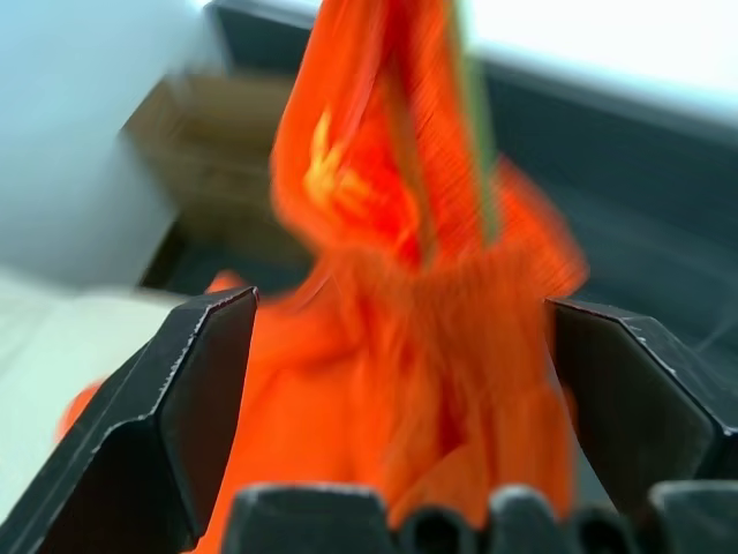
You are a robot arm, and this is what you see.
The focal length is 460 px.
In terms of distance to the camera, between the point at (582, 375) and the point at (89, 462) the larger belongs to the point at (582, 375).
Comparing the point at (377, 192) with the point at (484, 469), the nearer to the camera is the point at (484, 469).
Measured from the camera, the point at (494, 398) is 8.8 cm away.
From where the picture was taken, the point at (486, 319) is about 8.8 cm away.
